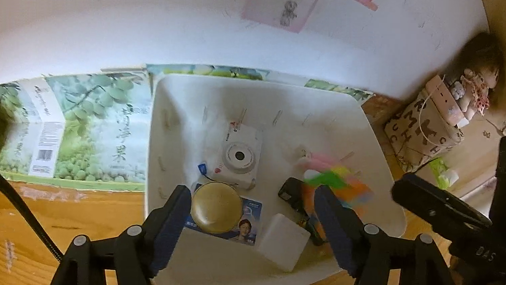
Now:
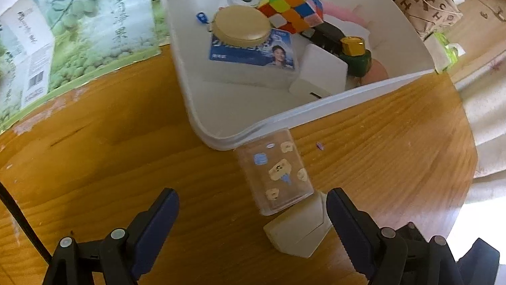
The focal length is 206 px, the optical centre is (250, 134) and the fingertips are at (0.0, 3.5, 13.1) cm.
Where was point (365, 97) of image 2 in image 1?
[313, 279]
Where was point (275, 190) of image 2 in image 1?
out of view
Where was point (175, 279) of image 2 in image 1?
out of view
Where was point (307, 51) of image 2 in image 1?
[270, 223]
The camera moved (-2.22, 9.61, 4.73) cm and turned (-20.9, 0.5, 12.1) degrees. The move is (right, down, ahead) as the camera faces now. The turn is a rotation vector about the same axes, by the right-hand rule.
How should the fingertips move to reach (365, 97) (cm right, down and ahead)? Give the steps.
Match in image 1: (313, 279)
Lens distortion: too large to triangulate
Depth ≈ 18.8 cm
Right of the camera ≈ 12.0 cm
Down from the camera ≈ -3.8 cm
Offset = (right, down, depth) - fingertips = (12.0, -3.8, 18.8) - (0.0, 3.5, 13.1) = (12.0, -7.3, 5.7) cm
Is that point where the fingertips would close? no
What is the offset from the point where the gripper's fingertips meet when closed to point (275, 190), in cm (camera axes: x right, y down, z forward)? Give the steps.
Match in image 1: out of view, so can't triangulate
Depth ≈ 15.2 cm
Right of the camera = (x - centre x) * depth / focal length = (275 - 250) * 15.2 / 206 = 1.8 cm
Down from the camera = (y - centre y) * depth / focal length = (190 - 134) * 15.2 / 206 = 4.1 cm
Offset = (right, down, depth) - fingertips = (1.8, 4.1, 15.2) - (0.0, 3.5, 13.1) = (1.8, 0.6, 2.1) cm
Is that point where the fingertips would close? no
